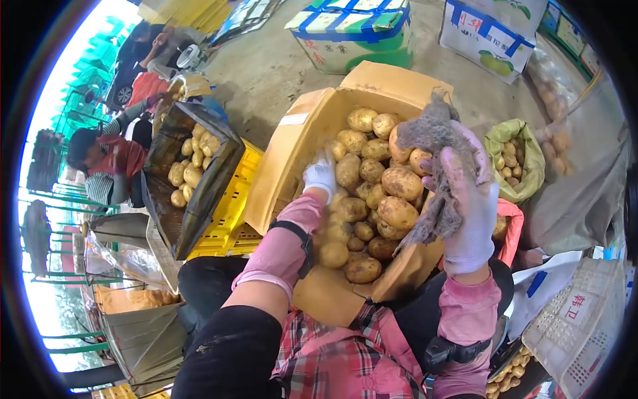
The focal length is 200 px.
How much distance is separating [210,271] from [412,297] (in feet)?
1.578

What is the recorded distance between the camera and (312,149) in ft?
1.804

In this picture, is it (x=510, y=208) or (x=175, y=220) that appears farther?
(x=175, y=220)

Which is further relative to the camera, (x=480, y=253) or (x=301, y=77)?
(x=301, y=77)

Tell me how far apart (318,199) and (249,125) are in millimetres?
822

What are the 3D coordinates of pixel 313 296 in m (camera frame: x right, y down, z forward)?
(-0.036, 0.190, 0.452)

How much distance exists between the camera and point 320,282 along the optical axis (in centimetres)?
45.1

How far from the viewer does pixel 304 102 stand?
20.52 inches

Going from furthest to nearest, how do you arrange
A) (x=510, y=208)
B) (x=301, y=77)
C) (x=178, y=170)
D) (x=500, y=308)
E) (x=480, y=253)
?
1. (x=301, y=77)
2. (x=178, y=170)
3. (x=510, y=208)
4. (x=500, y=308)
5. (x=480, y=253)

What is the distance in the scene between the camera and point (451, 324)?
0.673 feet

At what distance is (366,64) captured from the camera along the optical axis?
458mm

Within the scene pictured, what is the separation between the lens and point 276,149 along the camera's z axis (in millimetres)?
518

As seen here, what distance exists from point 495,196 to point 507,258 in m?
0.410

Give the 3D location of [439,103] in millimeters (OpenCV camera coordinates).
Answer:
(108, -109, 156)

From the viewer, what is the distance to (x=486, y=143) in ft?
1.430

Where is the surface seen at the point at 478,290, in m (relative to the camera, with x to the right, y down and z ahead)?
(0.169, 0.085, 0.172)

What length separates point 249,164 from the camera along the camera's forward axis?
0.549 meters

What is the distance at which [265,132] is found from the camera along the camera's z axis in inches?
37.15

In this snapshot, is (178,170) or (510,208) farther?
(178,170)

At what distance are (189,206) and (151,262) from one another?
33.72 inches

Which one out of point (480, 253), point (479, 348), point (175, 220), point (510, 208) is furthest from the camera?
point (175, 220)

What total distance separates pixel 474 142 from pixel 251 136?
3.466 feet

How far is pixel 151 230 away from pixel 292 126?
110.9 cm
